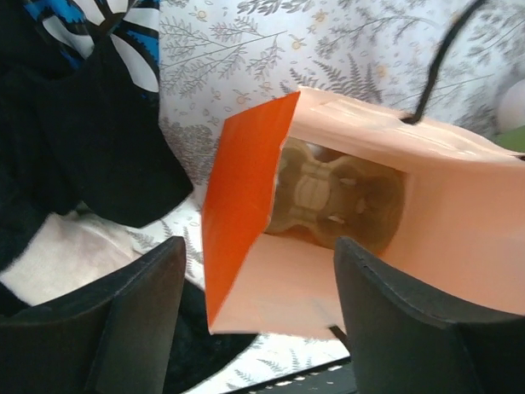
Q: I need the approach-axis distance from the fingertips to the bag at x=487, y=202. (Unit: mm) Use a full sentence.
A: The forward offset of the bag at x=487, y=202 from the gripper's fingertips along the approach axis is 77 mm.
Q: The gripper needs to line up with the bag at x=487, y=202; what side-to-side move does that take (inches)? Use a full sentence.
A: To line the gripper up with the bag at x=487, y=202, it needs to move 6.1 in to the right.
